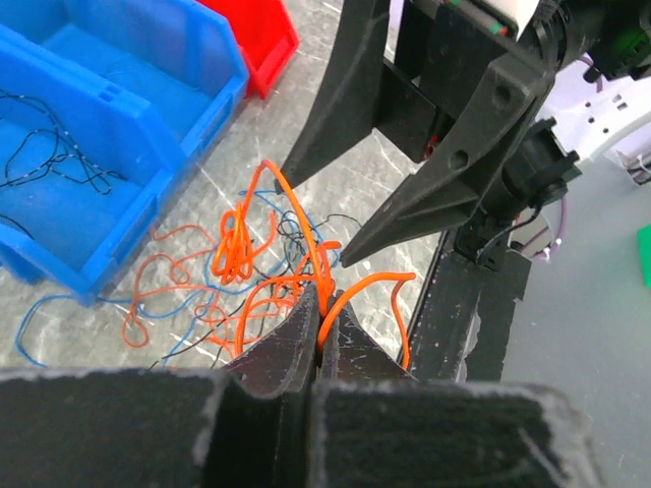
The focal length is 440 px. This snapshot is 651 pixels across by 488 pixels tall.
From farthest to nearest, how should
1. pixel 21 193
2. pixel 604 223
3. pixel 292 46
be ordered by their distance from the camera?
pixel 604 223, pixel 292 46, pixel 21 193

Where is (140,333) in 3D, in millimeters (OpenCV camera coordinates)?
(-171, 83, 414)

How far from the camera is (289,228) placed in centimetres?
50.6

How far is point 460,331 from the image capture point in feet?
1.672

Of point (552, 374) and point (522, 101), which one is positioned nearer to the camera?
point (522, 101)

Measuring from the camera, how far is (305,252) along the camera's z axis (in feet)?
1.632

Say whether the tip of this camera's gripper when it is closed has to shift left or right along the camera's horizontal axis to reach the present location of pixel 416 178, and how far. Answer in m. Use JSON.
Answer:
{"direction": "right", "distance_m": 0.042}

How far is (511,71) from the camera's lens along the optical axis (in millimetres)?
166

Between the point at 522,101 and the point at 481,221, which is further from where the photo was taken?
the point at 481,221

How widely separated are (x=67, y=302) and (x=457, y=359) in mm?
401

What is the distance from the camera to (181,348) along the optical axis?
1.372 feet

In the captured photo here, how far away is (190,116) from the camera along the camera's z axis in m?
0.529

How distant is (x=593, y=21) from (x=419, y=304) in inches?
13.83

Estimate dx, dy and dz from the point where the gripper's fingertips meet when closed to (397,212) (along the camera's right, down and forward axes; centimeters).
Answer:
(3.4, -3.3, 6.4)

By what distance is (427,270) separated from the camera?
53.6 centimetres

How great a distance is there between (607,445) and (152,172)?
597 millimetres

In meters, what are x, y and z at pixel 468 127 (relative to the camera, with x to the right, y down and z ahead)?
(0.062, -0.050, 0.186)

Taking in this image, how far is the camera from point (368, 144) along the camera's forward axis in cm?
59.7

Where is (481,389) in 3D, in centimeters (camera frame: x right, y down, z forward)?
(1.2, 1.1, 3.3)

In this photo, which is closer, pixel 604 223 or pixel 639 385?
pixel 639 385

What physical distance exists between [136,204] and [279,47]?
0.296m

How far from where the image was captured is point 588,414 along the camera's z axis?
510mm

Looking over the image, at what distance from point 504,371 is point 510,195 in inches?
8.50

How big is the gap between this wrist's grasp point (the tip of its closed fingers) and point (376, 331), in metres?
0.347

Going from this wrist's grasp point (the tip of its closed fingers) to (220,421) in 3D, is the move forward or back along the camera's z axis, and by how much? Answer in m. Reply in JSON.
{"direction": "back", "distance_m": 0.113}

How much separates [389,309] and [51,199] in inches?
14.36

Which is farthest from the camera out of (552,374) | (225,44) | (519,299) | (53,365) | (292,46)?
(292,46)
